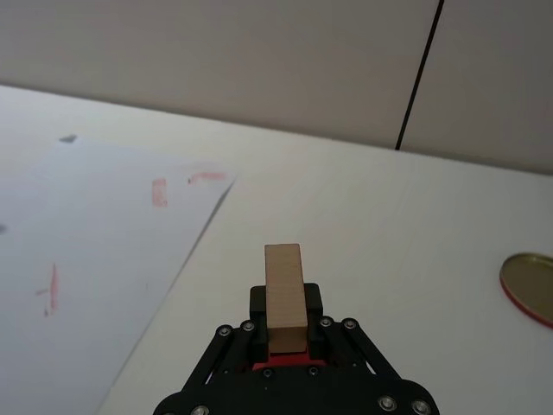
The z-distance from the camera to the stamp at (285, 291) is 16 centimetres.
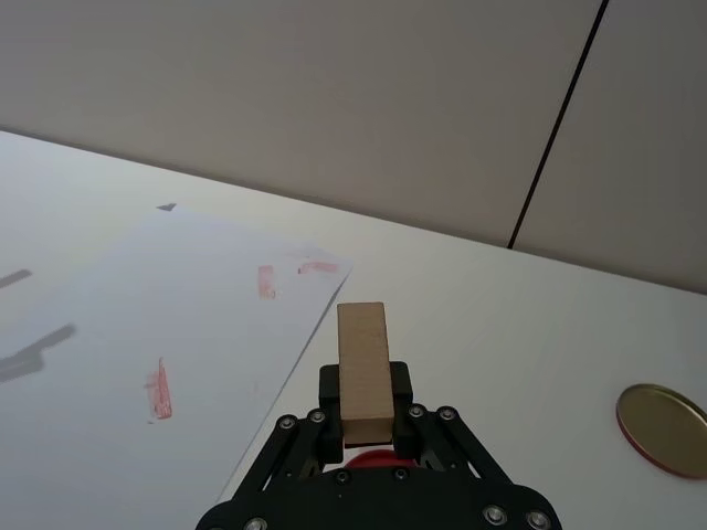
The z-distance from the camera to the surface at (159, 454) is 26 centimetres.
